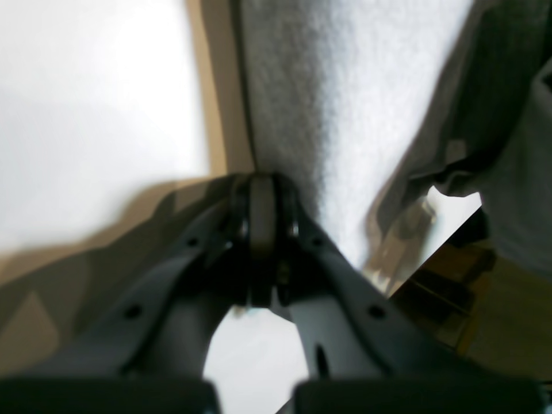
The depth of the spot at column 42, row 285 is 0.08 m.
The range from the camera to the spot at column 192, row 21 is 0.08 m.
The estimated depth of the spot at column 168, row 339 from the camera is 0.06 m.
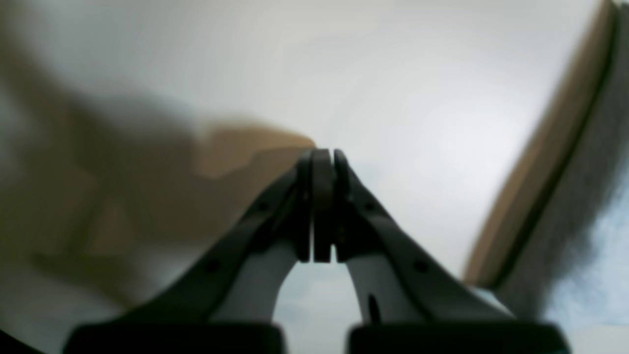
The depth of the spot at column 30, row 316 is 0.16 m.
The range from the camera to the spot at column 121, row 98 is 0.12 m.
The estimated depth of the spot at column 398, row 58 from the camera is 0.11 m.
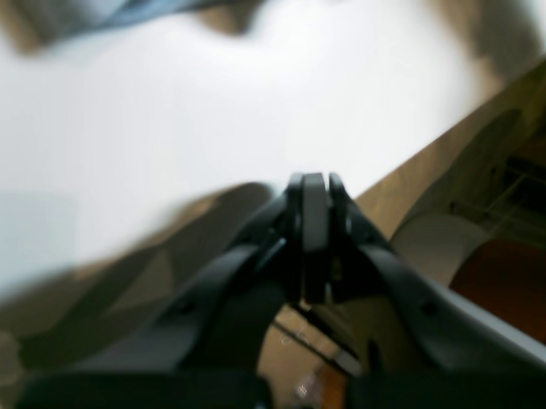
The depth of the spot at column 107, row 251 is 0.11 m.
The range from the camera to the spot at column 40, row 119 is 0.09 m.
The estimated depth of the spot at column 83, row 236 from the camera is 0.10 m.
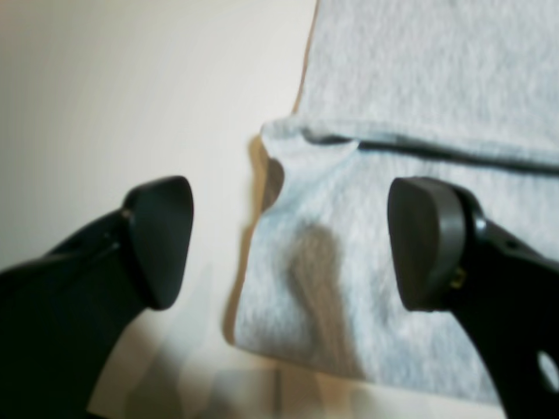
The depth of the spot at column 300, row 119 is 0.18 m.
The range from the camera to the spot at column 261, row 318 is 0.17 m.
The estimated depth of the spot at column 419, row 38 from the camera is 0.18 m.
